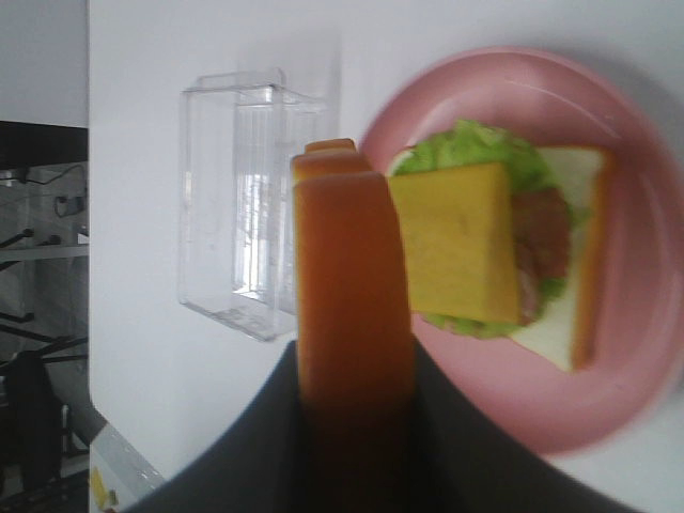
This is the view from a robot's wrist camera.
- the spot at pixel column 560, row 325 z distance from camera: 26 cm.
- the spot at pixel column 14, row 84 depth (from camera): 68 cm.
- the spot at pixel column 78, row 385 camera depth: 266 cm.
- measured depth of the spot at pixel column 605, row 144: 25 cm.
